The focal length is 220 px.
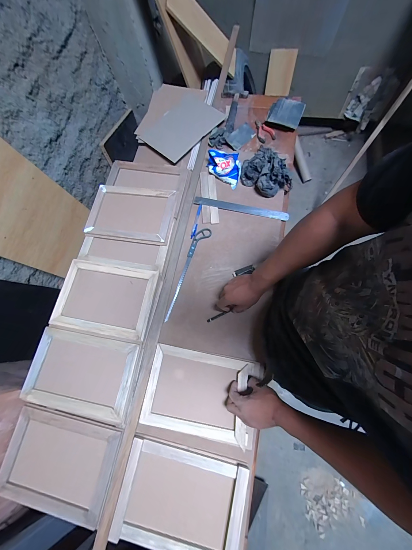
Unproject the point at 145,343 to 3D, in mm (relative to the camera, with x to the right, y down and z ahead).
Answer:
(-180, 204, 642)

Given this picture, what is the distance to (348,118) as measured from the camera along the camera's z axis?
5.229 feet

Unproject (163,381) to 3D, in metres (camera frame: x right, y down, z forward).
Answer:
(-0.119, 0.299, 0.603)

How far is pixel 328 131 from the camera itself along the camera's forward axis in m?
1.724

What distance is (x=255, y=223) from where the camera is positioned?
73.3cm

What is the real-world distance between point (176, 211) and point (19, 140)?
0.565m

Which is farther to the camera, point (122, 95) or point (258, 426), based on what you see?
point (122, 95)

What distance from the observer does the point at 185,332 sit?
0.644m

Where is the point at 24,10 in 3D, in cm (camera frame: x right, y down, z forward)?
(-56.8, -82.6, 67.5)

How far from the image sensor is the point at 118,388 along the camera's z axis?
0.591 m

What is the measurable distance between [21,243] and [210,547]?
3.282 feet

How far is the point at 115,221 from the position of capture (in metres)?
0.742

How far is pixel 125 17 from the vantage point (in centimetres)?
85.2

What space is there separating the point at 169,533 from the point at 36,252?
0.915 meters

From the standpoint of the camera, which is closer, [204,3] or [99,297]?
[99,297]

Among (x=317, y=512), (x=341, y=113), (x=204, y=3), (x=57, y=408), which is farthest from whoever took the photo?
(x=341, y=113)

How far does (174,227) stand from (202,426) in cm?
59.5

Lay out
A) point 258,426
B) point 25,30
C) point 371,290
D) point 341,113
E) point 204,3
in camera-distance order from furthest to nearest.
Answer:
point 341,113
point 204,3
point 25,30
point 258,426
point 371,290

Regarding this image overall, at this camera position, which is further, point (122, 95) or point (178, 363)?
point (122, 95)

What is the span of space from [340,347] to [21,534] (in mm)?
913

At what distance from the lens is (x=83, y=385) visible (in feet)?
1.969

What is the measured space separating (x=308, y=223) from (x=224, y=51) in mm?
1086

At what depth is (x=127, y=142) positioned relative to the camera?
124.7 centimetres
